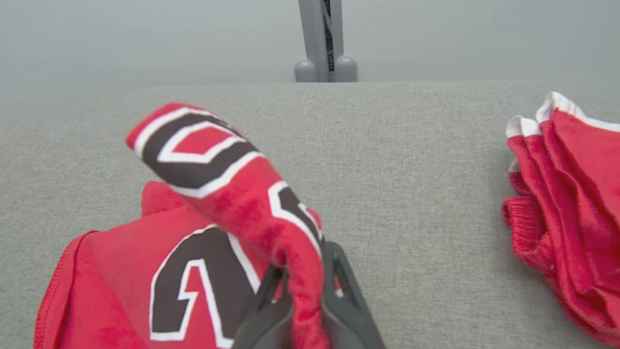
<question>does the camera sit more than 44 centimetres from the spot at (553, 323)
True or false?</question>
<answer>false</answer>
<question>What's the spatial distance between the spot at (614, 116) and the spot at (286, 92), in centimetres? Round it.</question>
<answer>30</answer>
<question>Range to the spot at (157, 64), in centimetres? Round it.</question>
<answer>67</answer>
